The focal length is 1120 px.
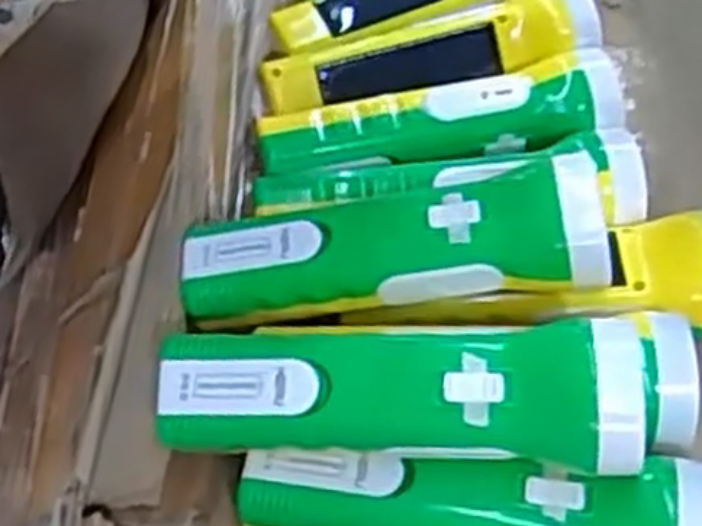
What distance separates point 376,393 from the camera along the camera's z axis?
39.0 centimetres

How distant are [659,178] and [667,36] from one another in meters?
0.096

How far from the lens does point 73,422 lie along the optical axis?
433mm

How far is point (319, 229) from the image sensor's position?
0.450 meters

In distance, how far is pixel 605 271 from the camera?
1.458 ft

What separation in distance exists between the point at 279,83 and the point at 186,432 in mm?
202

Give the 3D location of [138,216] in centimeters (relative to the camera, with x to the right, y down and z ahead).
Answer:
(-9.2, -2.0, 48.1)

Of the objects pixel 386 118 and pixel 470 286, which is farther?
pixel 386 118

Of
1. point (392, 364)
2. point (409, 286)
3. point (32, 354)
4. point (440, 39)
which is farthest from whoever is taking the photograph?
point (440, 39)

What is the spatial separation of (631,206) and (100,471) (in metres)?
0.254

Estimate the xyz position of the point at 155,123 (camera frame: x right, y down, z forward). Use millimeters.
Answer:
(-92, -66, 526)

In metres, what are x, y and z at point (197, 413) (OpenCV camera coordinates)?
(-0.054, 0.053, 0.397)

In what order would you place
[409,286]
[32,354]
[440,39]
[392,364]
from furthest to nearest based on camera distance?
[440,39] > [32,354] > [409,286] > [392,364]

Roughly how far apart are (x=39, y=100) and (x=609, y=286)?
0.272 meters

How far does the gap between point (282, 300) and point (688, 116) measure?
0.253 metres

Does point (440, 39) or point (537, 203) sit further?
point (440, 39)

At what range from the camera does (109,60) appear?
541mm

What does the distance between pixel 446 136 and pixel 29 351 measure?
21.1 centimetres

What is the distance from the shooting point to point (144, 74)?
0.540 meters

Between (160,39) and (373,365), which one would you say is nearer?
(373,365)

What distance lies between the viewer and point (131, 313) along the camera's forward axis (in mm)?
441

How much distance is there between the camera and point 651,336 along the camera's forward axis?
43.2 cm

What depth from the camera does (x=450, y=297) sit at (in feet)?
1.464
